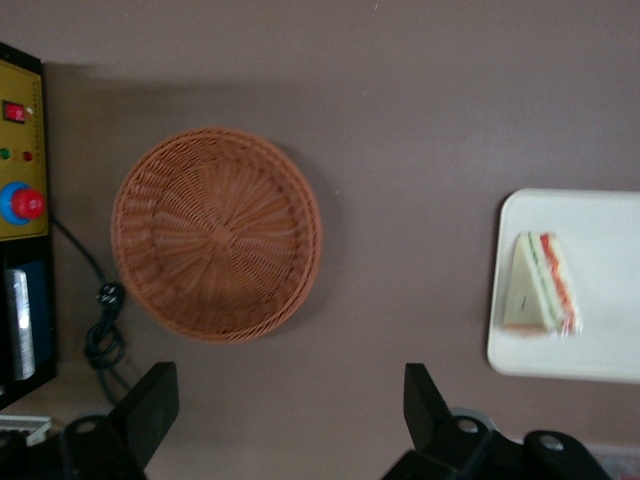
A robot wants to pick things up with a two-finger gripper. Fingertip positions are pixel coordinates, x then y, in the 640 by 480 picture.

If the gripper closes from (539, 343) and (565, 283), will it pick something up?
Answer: No

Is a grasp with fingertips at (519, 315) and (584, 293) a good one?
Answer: Yes

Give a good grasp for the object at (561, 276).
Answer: [[518, 318], [586, 308]]

